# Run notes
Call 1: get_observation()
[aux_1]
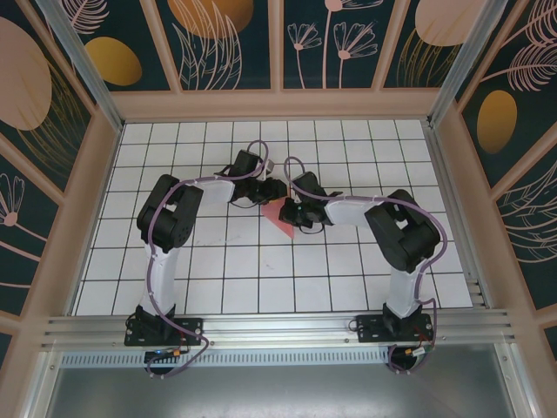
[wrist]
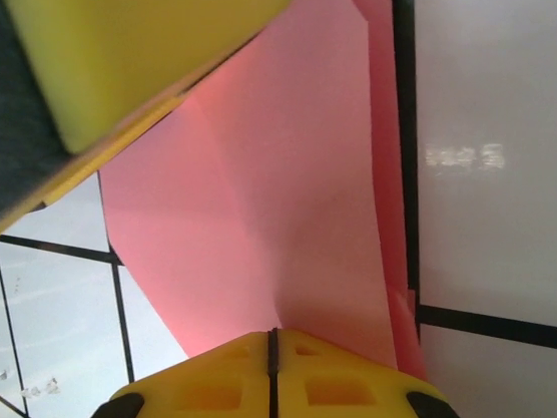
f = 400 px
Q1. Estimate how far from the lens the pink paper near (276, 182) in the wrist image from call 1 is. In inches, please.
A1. 4 inches

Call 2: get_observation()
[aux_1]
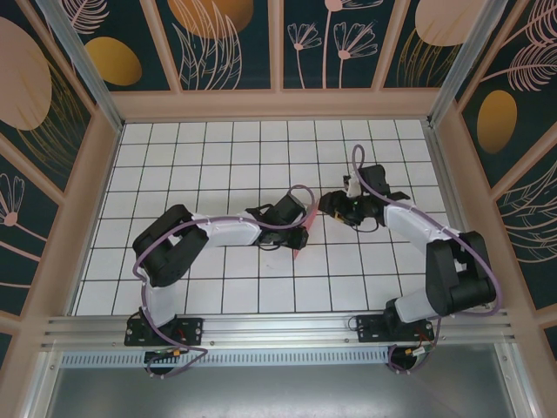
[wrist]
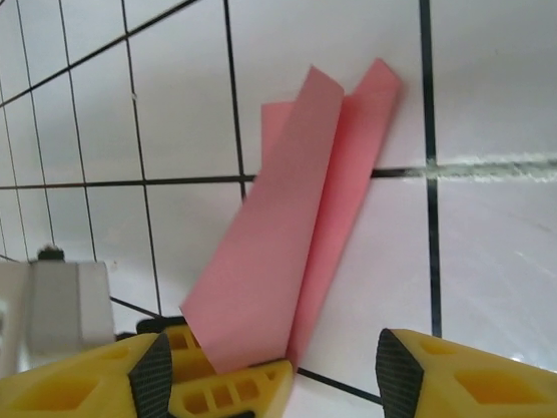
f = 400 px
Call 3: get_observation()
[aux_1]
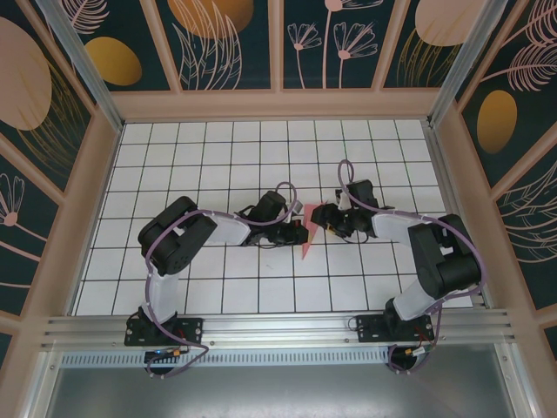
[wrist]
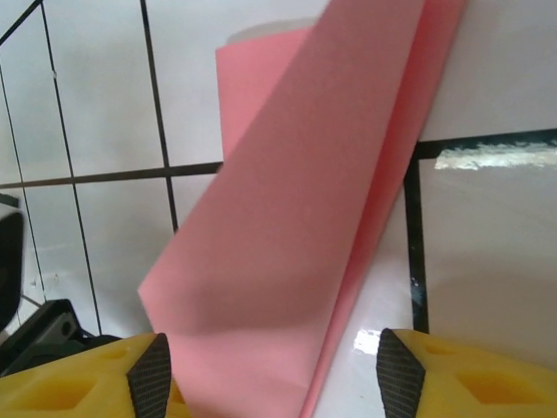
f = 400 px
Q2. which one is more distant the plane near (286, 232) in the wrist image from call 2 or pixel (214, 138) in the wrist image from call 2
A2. pixel (214, 138) in the wrist image from call 2

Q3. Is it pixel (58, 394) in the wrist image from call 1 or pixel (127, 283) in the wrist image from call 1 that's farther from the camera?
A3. pixel (58, 394) in the wrist image from call 1

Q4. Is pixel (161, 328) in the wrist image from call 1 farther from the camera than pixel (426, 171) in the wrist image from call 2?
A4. no

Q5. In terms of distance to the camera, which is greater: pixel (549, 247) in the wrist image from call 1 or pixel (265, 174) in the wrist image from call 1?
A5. pixel (265, 174) in the wrist image from call 1

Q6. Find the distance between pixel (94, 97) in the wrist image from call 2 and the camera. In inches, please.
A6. 12 inches

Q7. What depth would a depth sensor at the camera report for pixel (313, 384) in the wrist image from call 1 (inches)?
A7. 3 inches

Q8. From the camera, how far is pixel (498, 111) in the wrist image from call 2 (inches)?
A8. 5 inches

